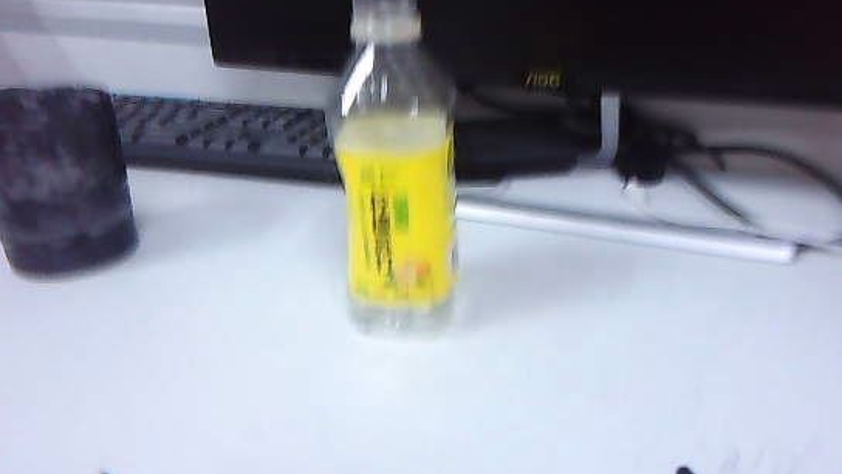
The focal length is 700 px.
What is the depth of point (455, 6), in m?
0.482
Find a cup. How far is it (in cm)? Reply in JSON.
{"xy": [44, 161], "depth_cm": 38.9}
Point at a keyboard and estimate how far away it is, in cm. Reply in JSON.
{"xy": [177, 133], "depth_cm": 58.9}
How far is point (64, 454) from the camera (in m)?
0.283
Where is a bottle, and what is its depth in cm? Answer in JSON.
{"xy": [390, 123], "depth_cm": 30.7}
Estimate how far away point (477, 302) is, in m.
0.388
